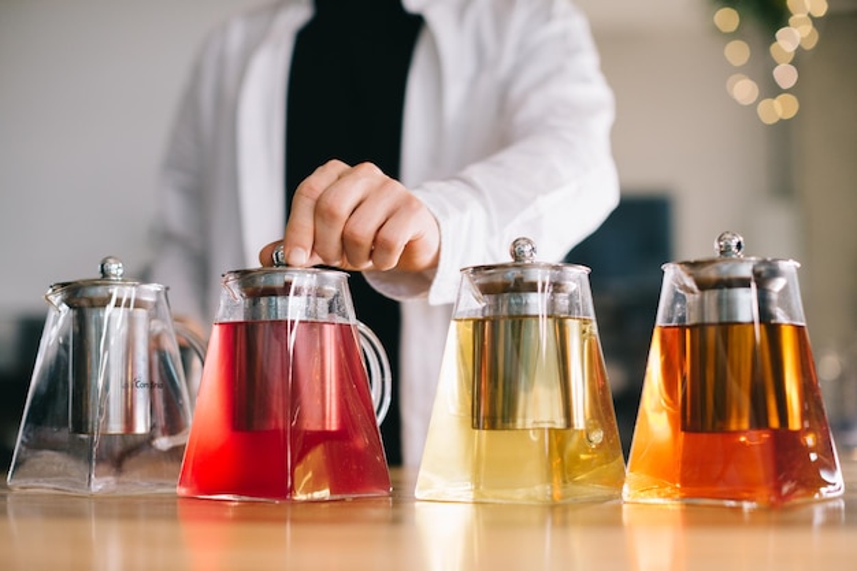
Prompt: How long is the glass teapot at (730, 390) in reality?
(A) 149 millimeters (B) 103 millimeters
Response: (A) 149 millimeters

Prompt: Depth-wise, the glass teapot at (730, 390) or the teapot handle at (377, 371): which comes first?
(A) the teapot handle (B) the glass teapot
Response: (B) the glass teapot

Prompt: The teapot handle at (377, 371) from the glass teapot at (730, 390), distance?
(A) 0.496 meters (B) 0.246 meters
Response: (B) 0.246 meters

